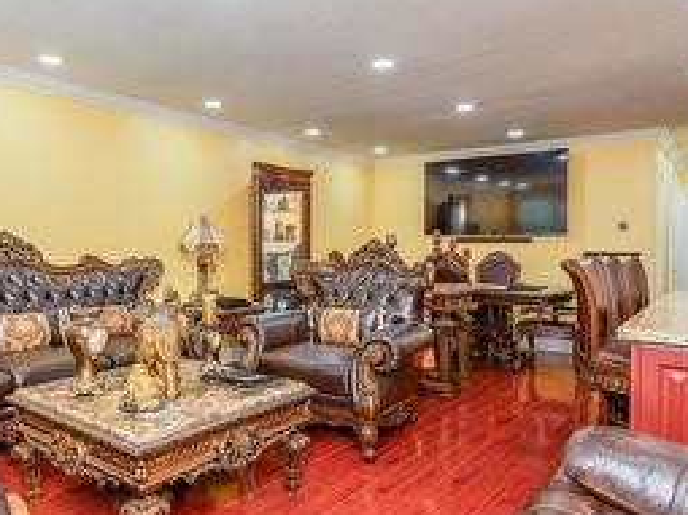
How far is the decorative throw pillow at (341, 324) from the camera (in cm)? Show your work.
Opposite edges: (316, 326), (359, 326)
Real size ≈ 31.1 cm
Size in the image = 359 - 316 = 43 px
Focal length ≈ 550 px
Distance = focal length · real size / size in the image = 550 · 31.1 / 43 = 397.8 cm
